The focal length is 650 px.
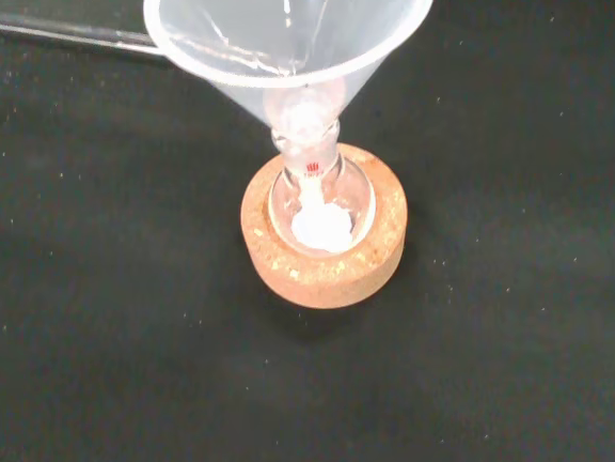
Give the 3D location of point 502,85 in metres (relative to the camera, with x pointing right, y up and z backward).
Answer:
(0.111, 0.084, -0.376)

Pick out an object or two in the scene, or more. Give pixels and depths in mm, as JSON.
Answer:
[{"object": "flask", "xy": [322, 198], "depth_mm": 285}]

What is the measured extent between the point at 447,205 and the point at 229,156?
12.3 cm

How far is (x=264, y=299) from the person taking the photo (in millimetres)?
320

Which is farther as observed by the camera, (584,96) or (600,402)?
(584,96)

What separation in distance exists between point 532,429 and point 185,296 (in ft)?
0.558

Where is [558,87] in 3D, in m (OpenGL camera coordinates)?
(0.142, 0.081, -0.372)

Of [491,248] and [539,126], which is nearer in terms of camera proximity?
[491,248]

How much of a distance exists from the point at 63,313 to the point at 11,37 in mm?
203

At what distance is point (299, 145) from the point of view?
0.246 meters

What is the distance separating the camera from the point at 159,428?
293 mm

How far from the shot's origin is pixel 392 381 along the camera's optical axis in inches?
11.70

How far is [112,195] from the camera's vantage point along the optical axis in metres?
0.356

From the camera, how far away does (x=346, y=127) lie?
36.8 cm

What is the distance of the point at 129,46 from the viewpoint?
1.337 ft

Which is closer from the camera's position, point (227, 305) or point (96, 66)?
point (227, 305)

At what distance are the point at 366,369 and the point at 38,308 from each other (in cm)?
16.5

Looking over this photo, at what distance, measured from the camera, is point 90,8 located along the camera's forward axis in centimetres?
42.6
